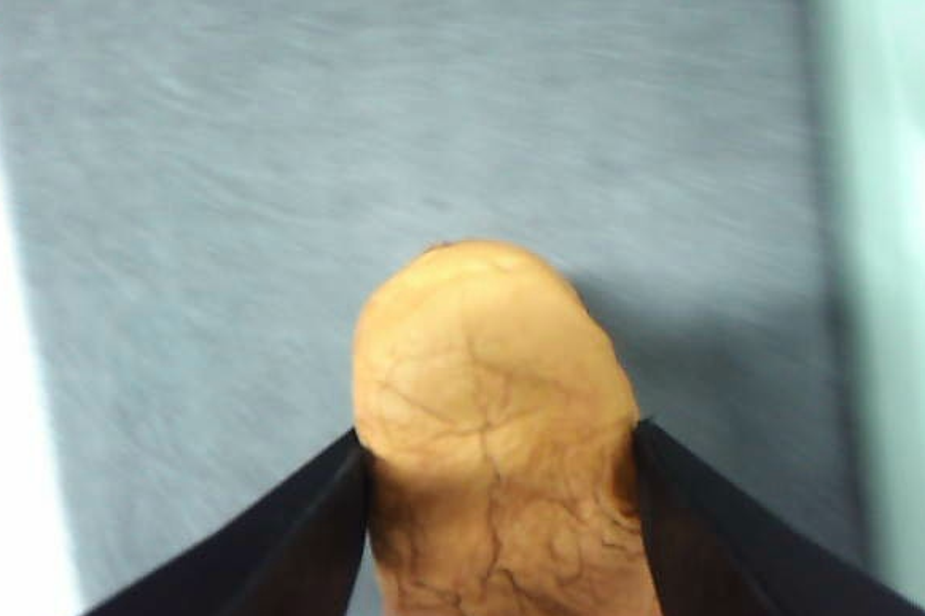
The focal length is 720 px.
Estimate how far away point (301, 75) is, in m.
0.183
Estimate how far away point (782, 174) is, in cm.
20.1
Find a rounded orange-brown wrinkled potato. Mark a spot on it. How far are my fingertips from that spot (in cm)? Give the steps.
Where the fingertips would meet: at (505, 448), depth ≈ 12.3 cm
Rounded orange-brown wrinkled potato: at (495, 405), depth ≈ 11.1 cm
Forward = object depth − fingertip depth = 11.1 − 12.3 = -1.2 cm
Right of the fingertips ≈ -0.2 cm
Down from the fingertips ≈ -1.0 cm
Straight-line distance = √(forward² + right² + down²) = √((-1.2)² + (-0.2)² + (-1.0)²) = 1.6 cm
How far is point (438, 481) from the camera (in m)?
0.109
